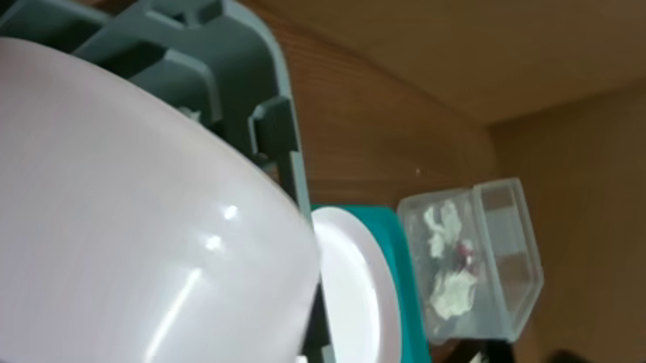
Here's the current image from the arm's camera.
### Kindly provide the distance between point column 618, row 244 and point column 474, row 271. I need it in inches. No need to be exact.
Roughly 28 in in a straight line.

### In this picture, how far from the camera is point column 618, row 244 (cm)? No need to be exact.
About 98 cm.

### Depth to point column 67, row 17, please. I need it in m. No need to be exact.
It's about 0.20 m away.

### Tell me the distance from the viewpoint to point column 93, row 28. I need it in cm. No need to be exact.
The depth is 21 cm.

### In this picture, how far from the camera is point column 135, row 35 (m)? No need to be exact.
Roughly 0.22 m from the viewpoint.

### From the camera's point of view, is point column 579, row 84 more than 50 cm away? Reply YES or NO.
YES

